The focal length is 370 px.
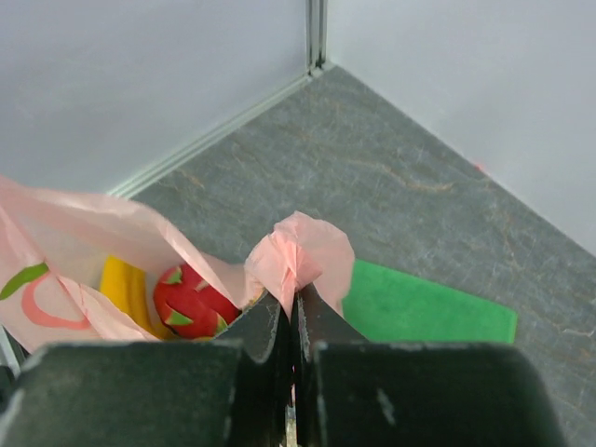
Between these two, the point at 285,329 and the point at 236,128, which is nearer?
the point at 285,329

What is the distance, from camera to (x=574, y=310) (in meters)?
0.502

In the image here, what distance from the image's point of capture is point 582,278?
52.1 centimetres

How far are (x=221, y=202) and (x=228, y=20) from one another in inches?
11.91

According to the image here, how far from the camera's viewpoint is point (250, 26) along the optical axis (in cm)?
63.3

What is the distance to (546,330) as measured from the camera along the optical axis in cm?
49.2

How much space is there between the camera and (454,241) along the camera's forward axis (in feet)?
1.823

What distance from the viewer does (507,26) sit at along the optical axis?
1.463 ft

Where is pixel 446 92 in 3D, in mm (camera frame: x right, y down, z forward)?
(241, -211, 579)

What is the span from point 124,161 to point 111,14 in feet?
0.823

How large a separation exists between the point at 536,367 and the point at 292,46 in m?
0.686

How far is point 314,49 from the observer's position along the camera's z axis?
752 millimetres

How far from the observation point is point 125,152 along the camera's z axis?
2.112 ft

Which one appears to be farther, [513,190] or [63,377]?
[513,190]

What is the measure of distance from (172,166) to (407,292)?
1.474 feet

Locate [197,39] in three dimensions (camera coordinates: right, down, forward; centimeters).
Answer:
(-16.0, -30.0, 58.7)

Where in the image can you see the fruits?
[189, 302]
